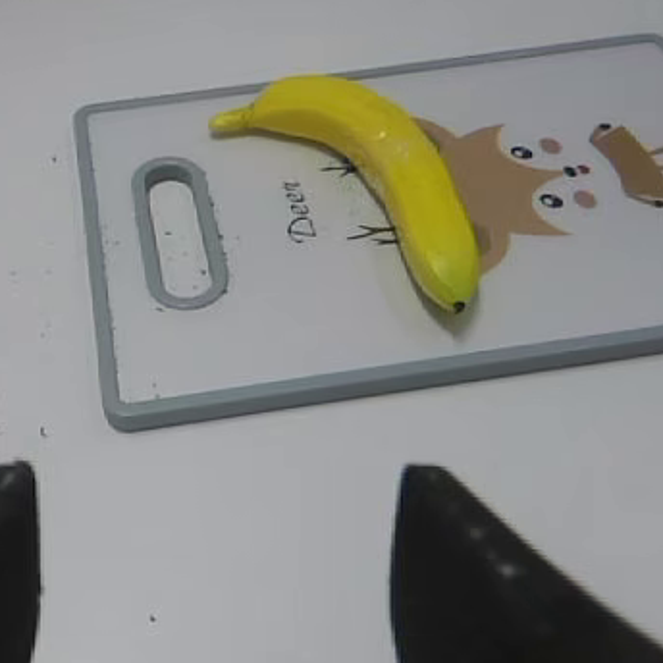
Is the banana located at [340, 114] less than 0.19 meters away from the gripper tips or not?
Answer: no
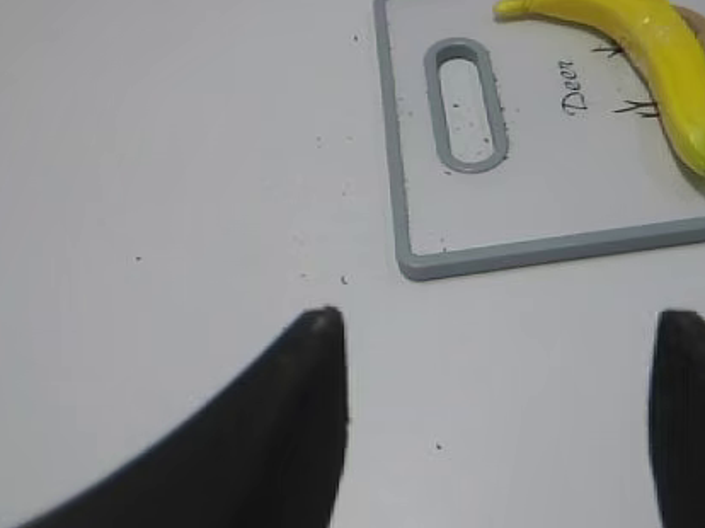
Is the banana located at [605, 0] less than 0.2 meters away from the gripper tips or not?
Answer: no
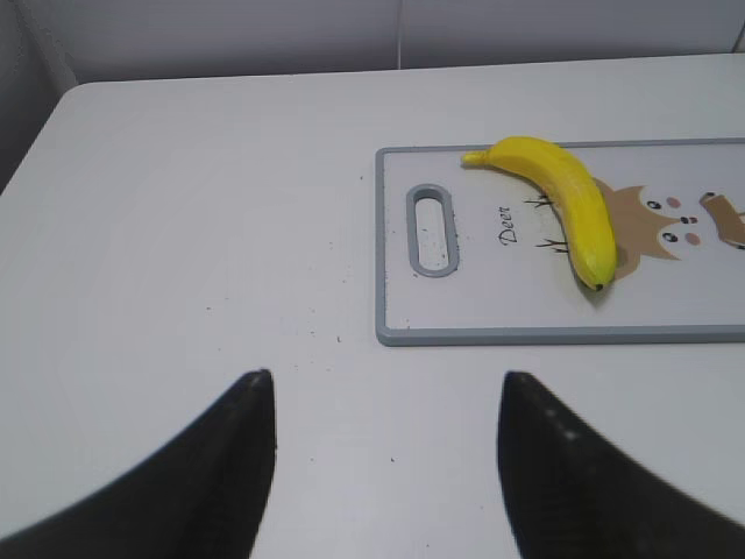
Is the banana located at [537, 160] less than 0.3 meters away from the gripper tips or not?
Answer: no
